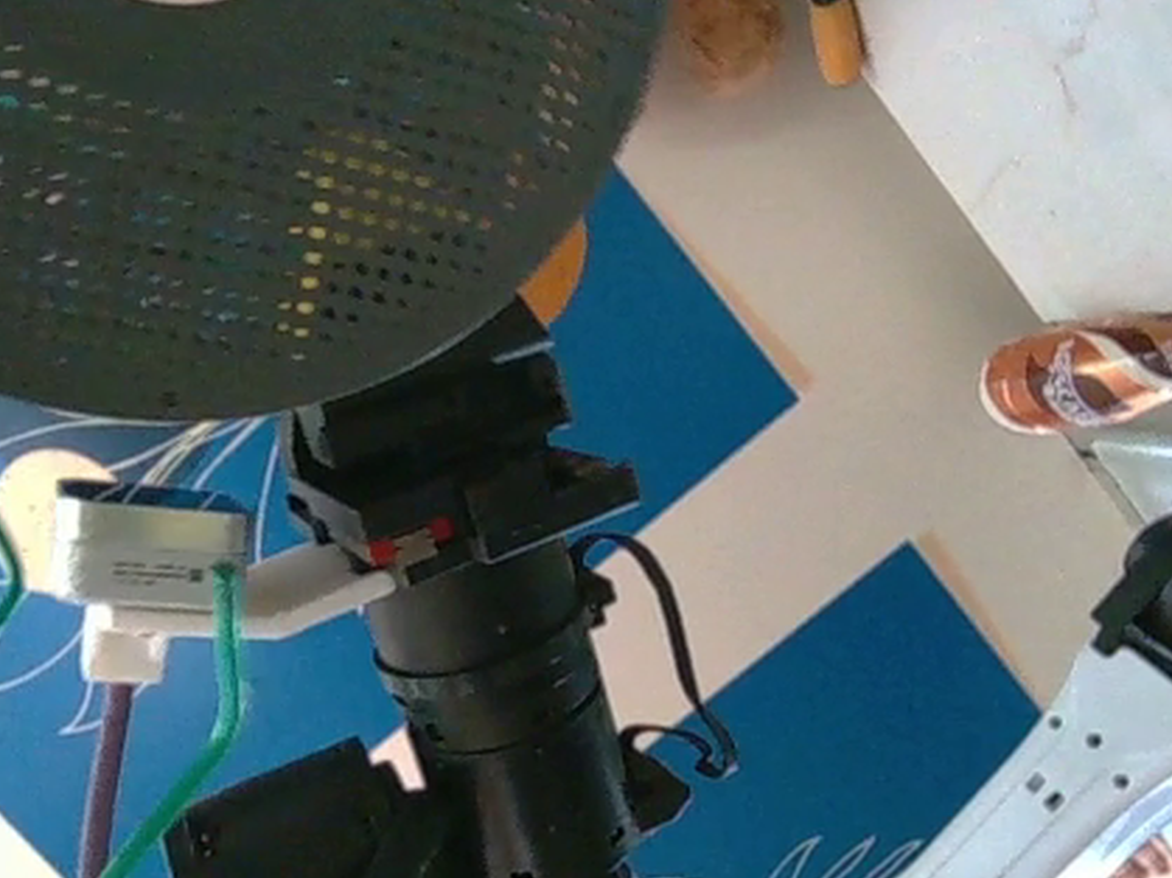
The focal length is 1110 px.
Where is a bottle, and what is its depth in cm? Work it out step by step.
Position in the image: (1097, 371)
Opposite edges: (1133, 319), (1148, 410)
Size in the image = √((1148 − 1133)² + (410 − 319)²) = 92 px
Actual size ≈ 4.7 cm
Depth = focal length × actual size / size in the image = 1110 × 4.7 / 92 = 56.7 cm
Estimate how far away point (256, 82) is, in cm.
19.4
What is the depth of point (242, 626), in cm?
25.5
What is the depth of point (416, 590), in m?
0.27
